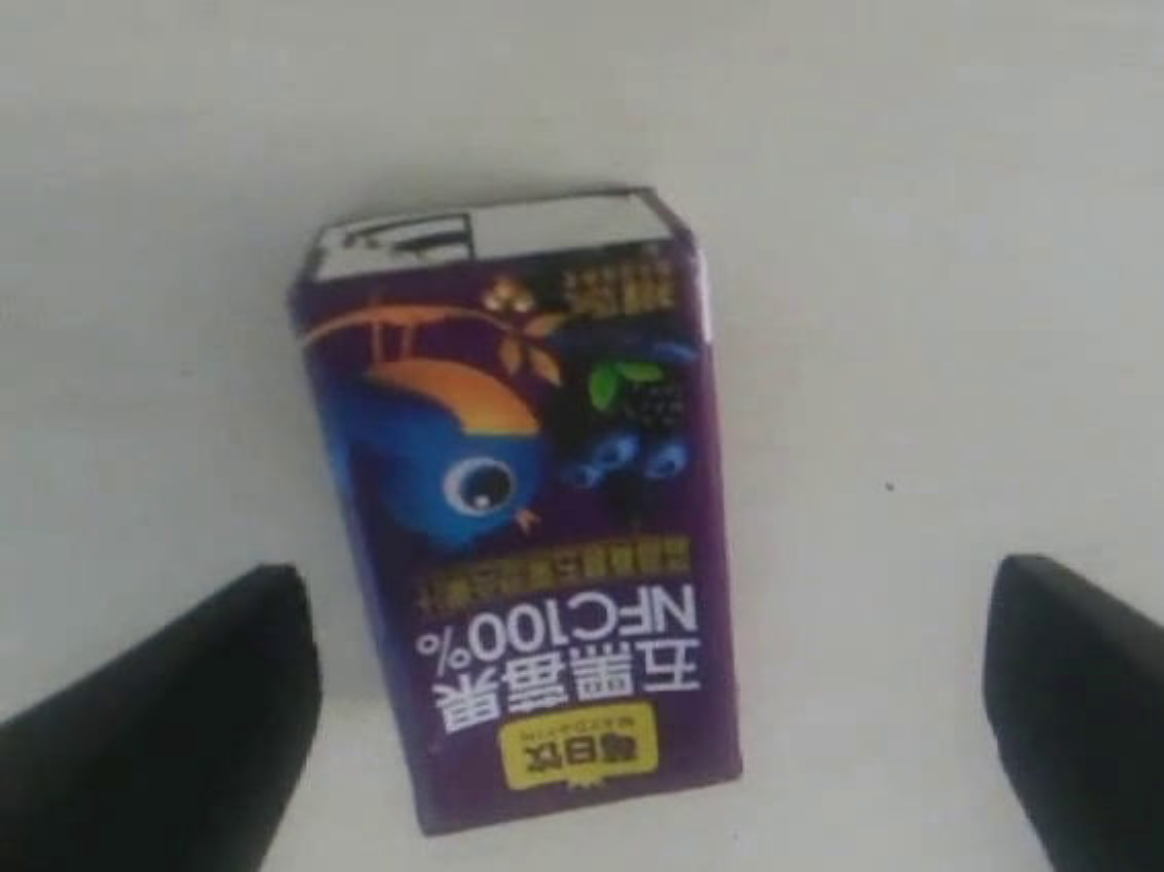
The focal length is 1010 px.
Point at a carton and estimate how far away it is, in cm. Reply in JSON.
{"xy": [513, 533], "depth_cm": 12.7}
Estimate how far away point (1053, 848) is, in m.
0.098
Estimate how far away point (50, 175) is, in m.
0.137
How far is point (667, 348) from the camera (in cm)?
11.8
